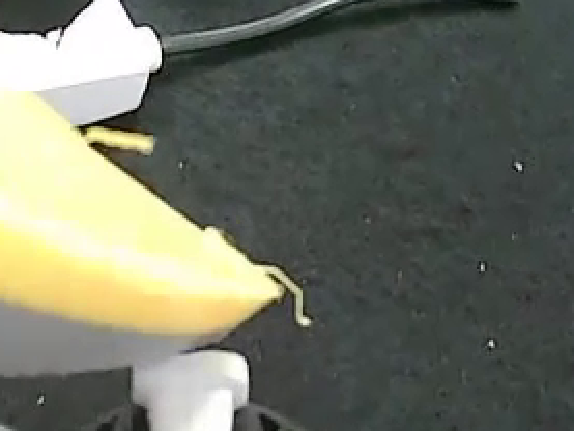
the depth at pixel (x=388, y=102)? approximately 11.2 inches
What's the camera depth reading for pixel (x=206, y=384)? approximately 4.9 inches
please estimate depth for pixel (x=442, y=355) approximately 9.4 inches
is pixel (x=160, y=276) further away than 5 inches from cam no
